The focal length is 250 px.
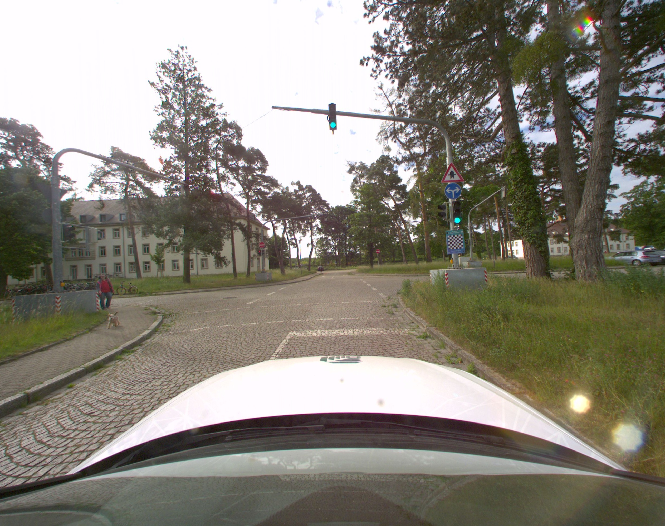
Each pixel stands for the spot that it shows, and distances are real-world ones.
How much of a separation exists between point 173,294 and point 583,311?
2253 cm

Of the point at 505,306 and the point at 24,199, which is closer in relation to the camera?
the point at 505,306

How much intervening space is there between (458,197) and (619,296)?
501 centimetres

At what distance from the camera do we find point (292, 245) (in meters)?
48.0

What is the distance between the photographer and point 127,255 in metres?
50.0

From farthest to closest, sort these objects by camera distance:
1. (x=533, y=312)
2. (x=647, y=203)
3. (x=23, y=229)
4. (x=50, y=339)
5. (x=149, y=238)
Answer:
(x=647, y=203) → (x=149, y=238) → (x=23, y=229) → (x=50, y=339) → (x=533, y=312)

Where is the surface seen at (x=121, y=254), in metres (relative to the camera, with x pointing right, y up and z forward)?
(-43.26, 1.31, 50.01)

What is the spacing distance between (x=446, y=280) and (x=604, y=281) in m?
3.72

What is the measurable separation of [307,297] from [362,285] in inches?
223

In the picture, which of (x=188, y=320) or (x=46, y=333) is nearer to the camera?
(x=46, y=333)

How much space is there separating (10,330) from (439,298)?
1004cm

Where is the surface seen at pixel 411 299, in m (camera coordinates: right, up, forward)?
(2.42, -1.21, 8.09)

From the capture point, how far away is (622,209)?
249 feet

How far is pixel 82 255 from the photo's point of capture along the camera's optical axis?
5323 cm

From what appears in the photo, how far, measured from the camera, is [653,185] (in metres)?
53.3

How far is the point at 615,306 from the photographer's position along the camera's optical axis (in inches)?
190

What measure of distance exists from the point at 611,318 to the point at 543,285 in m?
3.17

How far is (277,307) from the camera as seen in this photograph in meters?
9.70

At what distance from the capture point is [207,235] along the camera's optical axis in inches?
872

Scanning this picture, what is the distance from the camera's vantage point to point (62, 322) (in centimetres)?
707

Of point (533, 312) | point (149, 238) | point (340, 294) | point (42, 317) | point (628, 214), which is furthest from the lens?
point (628, 214)

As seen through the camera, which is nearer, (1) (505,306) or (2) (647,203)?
(1) (505,306)

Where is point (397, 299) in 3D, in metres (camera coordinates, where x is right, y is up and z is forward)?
(2.34, -1.47, 9.74)
